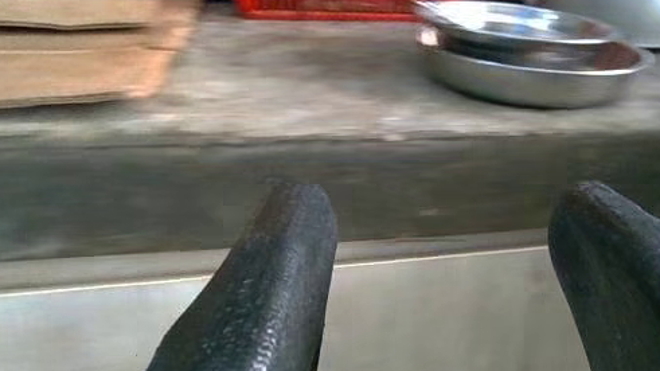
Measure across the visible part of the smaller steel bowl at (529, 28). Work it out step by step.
Physical size: about 14.9 cm
Opposite edges: (422, 19), (620, 37)
Size in the image = sqrt((620 - 422)^2 + (37 - 19)^2) = 199 px
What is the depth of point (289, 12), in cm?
62.8
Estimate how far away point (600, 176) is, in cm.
37.6
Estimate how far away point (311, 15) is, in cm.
63.4
